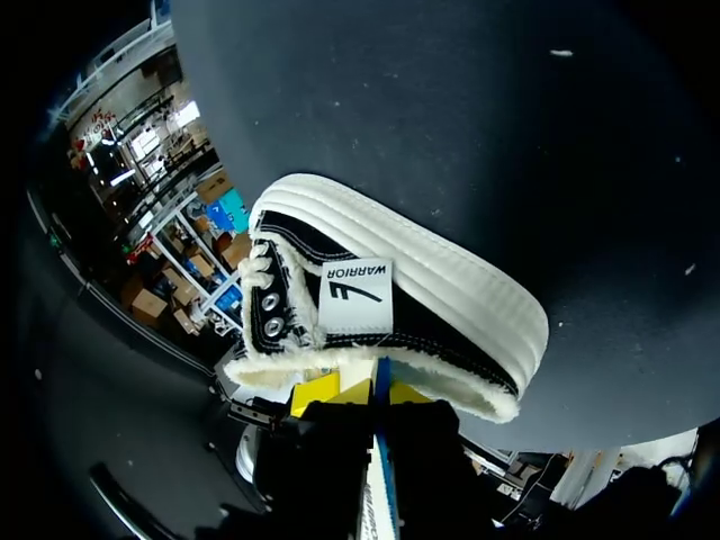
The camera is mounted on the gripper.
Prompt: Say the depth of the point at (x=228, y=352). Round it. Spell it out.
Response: One hundred fifty-four inches

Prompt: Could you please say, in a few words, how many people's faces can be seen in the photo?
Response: None at all.

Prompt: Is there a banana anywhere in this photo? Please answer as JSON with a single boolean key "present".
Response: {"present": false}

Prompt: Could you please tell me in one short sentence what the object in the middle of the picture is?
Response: It is a black and white shoe with a fleecy lining.

